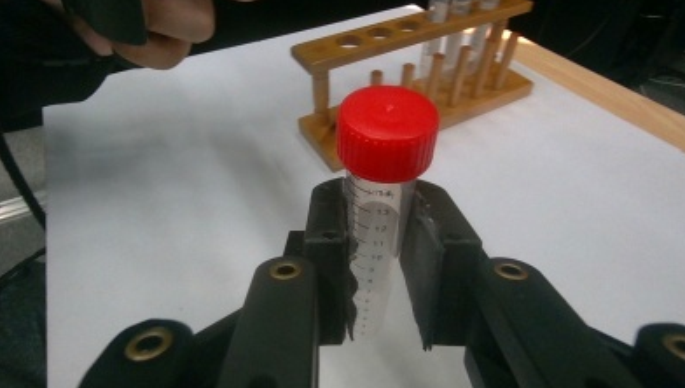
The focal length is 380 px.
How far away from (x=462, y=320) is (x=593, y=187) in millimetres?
290

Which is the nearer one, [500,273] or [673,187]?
[500,273]

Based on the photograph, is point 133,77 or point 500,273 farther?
point 133,77

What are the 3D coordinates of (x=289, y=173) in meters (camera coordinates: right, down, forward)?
(-0.045, -0.017, 0.320)

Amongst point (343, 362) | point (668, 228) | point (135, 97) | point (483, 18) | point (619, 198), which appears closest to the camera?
point (343, 362)

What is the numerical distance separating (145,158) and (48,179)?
0.264 ft

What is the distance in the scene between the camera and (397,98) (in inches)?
2.77

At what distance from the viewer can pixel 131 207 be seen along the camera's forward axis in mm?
295

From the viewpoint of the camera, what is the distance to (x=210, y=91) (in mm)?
408

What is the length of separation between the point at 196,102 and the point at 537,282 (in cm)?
39.4

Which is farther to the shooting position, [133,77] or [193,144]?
[133,77]

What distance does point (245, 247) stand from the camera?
0.881 ft

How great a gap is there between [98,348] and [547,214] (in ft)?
1.038

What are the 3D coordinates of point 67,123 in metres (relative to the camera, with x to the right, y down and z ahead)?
(-0.275, -0.071, 0.372)

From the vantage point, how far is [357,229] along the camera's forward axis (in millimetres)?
85

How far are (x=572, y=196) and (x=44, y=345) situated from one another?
41.3cm

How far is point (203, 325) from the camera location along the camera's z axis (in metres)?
0.228

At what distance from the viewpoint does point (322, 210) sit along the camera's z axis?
84mm

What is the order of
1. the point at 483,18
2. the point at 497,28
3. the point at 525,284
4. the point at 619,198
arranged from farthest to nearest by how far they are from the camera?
1. the point at 497,28
2. the point at 483,18
3. the point at 619,198
4. the point at 525,284

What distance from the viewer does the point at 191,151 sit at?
34.1cm

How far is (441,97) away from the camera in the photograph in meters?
0.367

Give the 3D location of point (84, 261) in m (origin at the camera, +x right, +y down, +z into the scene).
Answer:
(-0.180, 0.047, 0.261)

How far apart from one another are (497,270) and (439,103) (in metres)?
0.312
